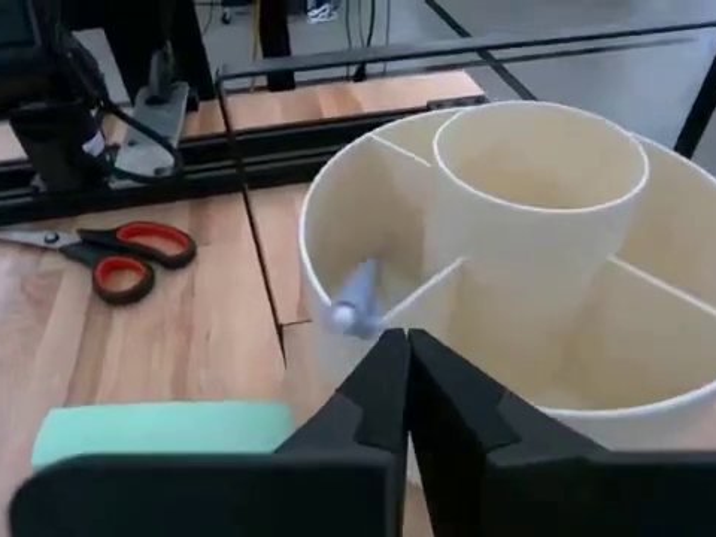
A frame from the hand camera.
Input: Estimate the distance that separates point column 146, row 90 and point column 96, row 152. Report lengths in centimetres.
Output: Just about 14.7 cm.
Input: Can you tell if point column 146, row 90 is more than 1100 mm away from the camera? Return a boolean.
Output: false
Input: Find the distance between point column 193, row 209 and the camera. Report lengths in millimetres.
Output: Point column 193, row 209 sits about 413 mm away.
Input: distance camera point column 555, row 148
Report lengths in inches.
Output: It's roughly 7.1 in from the lens.
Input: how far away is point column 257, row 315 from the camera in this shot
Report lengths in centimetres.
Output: It's about 32.4 cm away.
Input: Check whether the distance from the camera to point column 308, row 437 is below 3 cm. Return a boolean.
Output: false
